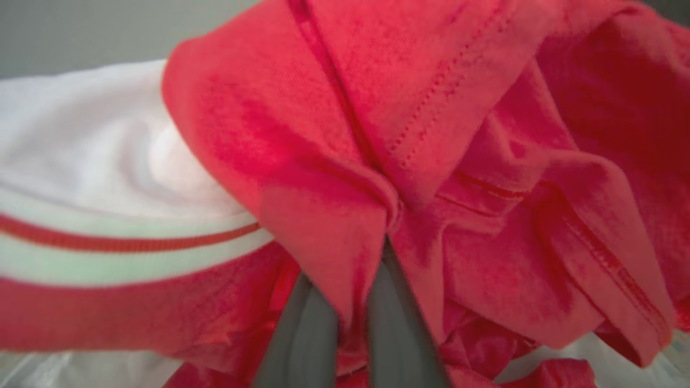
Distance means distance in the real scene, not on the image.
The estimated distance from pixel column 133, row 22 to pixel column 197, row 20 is 6.4 cm.
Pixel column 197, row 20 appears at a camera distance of 24.7 cm.
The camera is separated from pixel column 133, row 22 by 24.1 cm.
